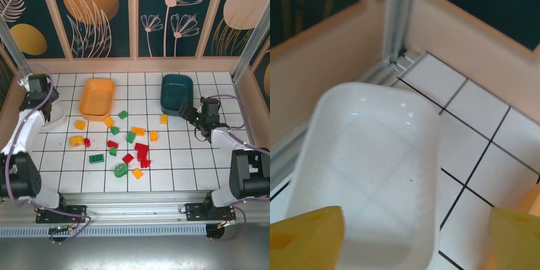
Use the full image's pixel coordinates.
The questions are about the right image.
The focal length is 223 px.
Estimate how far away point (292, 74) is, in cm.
29.7
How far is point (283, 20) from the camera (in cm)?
24.6
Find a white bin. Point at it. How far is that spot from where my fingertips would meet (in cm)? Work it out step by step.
Where the fingertips would meet: at (416, 217), depth ≈ 9.4 cm
White bin: at (369, 163), depth ≈ 32.7 cm
Forward = object depth - fingertip depth = 32.7 - 9.4 = 23.3 cm
Right of the fingertips ≈ -6.5 cm
Down from the fingertips ≈ 0.6 cm
Total distance = √(forward² + right² + down²) = √(23.3² + (-6.5)² + 0.6²) = 24.2 cm
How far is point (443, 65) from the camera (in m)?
0.45
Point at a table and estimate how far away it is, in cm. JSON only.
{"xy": [476, 101], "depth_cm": 42.3}
